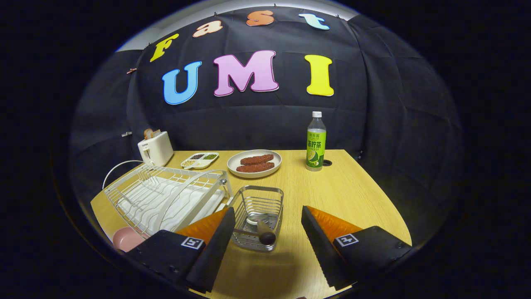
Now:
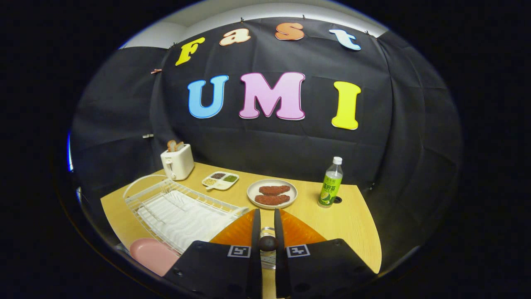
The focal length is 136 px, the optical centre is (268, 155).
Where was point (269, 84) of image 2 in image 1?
[241, 63]
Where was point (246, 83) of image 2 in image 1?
[219, 64]
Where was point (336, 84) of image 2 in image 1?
[307, 57]
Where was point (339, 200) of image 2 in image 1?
[329, 163]
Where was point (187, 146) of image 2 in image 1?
[164, 133]
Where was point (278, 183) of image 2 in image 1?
[260, 153]
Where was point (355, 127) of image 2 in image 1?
[331, 93]
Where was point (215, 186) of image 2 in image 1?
[194, 166]
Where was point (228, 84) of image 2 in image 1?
[202, 68]
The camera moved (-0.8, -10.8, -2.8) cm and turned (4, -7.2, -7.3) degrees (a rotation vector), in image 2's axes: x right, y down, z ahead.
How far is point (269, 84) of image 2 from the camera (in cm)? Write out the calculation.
In image 1: (241, 63)
Lens distortion: too large to triangulate
Estimated depth ≈ 61.8 cm
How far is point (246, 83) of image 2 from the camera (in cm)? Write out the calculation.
In image 1: (219, 64)
Lens distortion: too large to triangulate
Estimated depth ≈ 63.5 cm
